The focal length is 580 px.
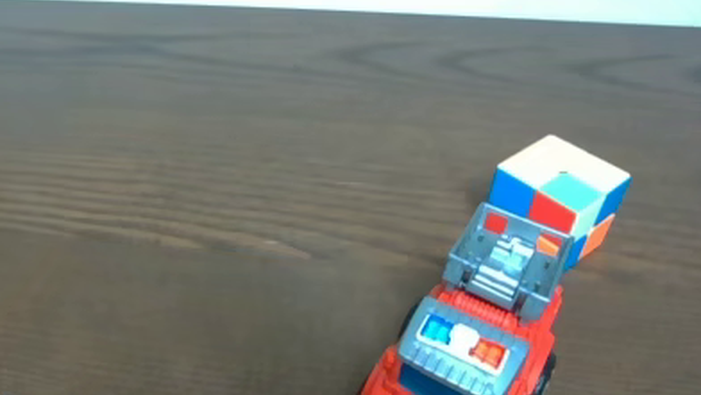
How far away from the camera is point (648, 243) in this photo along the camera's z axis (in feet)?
1.15

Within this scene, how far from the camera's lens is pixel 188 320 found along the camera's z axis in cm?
28.7

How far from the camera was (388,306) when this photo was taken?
30.2 cm

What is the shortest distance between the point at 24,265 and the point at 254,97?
0.719 feet

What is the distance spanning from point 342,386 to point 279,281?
0.07 metres

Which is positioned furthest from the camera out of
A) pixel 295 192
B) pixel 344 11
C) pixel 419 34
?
pixel 344 11

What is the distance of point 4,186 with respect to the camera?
0.36 metres

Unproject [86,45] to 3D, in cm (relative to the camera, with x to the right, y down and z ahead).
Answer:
(-24.4, -14.0, 52.2)

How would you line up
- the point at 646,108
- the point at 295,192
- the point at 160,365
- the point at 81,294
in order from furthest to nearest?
the point at 646,108 → the point at 295,192 → the point at 81,294 → the point at 160,365

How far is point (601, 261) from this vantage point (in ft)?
1.10

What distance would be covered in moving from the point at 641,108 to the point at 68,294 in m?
0.43

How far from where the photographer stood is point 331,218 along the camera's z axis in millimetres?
352

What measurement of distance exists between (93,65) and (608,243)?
16.77 inches

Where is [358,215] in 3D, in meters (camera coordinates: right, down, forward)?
(0.004, 0.011, 0.356)

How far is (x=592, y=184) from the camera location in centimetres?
30.6

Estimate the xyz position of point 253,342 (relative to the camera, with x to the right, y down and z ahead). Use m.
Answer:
(-0.049, 0.072, 0.280)

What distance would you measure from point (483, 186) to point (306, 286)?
0.14 m

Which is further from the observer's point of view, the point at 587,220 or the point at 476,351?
the point at 587,220

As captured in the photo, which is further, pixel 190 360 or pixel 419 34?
pixel 419 34

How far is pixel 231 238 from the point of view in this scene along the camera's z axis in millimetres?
335

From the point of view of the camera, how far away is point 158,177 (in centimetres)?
37.6

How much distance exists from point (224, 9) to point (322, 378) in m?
0.44

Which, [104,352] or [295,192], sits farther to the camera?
[295,192]
